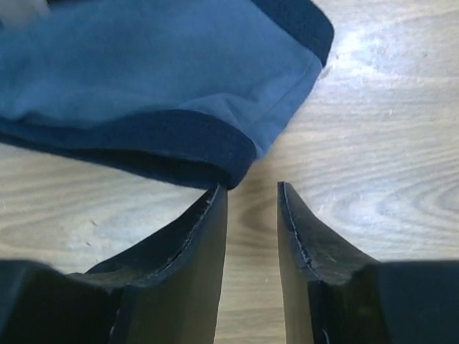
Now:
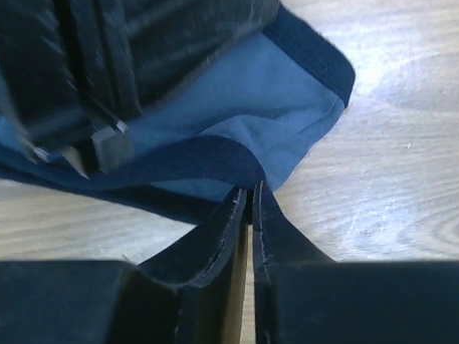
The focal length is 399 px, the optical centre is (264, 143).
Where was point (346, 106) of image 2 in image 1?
[323, 66]
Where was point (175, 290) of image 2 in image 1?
on the gripper
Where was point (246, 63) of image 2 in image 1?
[220, 21]
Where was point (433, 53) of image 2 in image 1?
[417, 15]
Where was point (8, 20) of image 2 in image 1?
moved
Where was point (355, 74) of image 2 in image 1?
[334, 34]
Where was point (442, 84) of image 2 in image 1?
[426, 48]
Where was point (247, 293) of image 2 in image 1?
on the gripper
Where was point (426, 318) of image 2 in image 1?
on the gripper
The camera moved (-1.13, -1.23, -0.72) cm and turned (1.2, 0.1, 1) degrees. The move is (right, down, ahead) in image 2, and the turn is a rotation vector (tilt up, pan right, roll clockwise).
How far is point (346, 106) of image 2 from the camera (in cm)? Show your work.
Same point in image 1: (323, 66)
Lens distortion: small
Corrected for the turn = (323, 66) rotated by (-1.2, -0.1, -1) degrees = (321, 74)
Shift in y = 74 - 106 = -32 px
Pixels from centre = 74 - 143 = -69 px
Depth = (focal length × move down - pixels from centre × move ahead) / shift = (399 × (-1.23) - (-69) × (-0.72)) / (-32) = (-490.77 - 49.68) / (-32) = -540.45 / (-32) = 16.9 cm
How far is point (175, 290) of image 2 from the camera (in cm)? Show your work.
Same point in image 1: it moves with the camera, so can't triangulate
Depth by eye ≈ 4.2 cm
